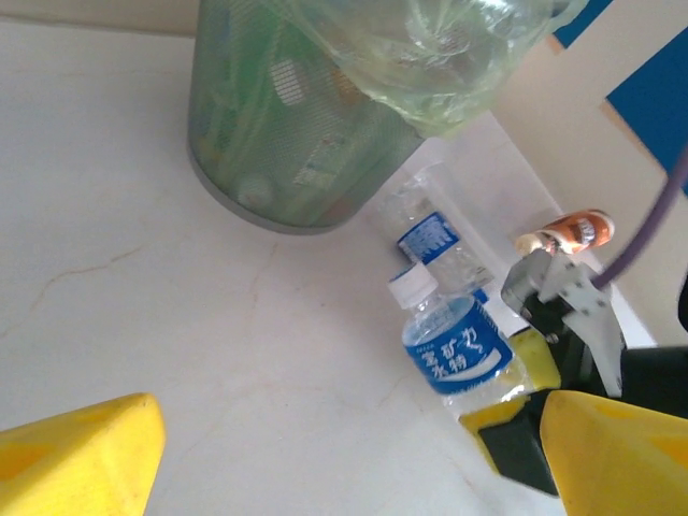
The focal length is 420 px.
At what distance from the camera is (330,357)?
38.8cm

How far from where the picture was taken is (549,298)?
0.759ft

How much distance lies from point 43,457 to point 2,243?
0.332m

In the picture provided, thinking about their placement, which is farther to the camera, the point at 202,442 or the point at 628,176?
the point at 628,176

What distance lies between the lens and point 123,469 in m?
0.080

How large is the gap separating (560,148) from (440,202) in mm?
404

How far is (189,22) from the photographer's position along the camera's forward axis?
0.535 m

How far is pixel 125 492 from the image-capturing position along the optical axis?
0.080 meters

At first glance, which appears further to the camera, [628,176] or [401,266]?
[628,176]

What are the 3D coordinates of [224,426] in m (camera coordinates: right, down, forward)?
(-0.092, 0.129, 0.322)

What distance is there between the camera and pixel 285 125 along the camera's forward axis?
0.309m

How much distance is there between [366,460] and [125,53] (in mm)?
488

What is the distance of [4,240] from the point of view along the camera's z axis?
320mm

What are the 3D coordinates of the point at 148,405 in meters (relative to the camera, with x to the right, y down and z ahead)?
(-0.042, 0.032, 0.089)

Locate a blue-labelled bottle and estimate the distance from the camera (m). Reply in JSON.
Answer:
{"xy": [457, 349], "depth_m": 0.277}

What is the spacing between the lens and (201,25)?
0.316 metres

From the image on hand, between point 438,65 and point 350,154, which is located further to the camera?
point 350,154

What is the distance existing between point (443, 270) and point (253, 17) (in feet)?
0.994
